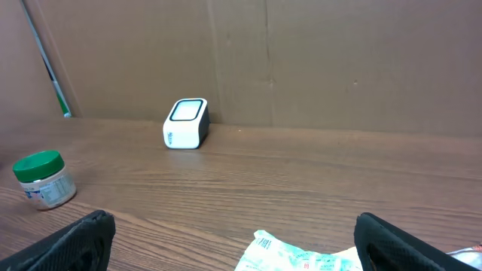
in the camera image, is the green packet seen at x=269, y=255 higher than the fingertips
no
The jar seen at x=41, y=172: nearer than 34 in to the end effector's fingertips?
yes
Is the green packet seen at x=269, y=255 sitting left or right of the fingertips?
right
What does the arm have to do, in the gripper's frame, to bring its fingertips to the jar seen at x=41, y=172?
left by 0.323 m, down by 0.148 m, forward by 0.258 m
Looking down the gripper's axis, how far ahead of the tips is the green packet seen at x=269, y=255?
0.118 m
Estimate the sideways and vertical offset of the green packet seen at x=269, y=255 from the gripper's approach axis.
right by 0.034 m, down by 0.163 m
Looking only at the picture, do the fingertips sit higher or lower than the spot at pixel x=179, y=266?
higher
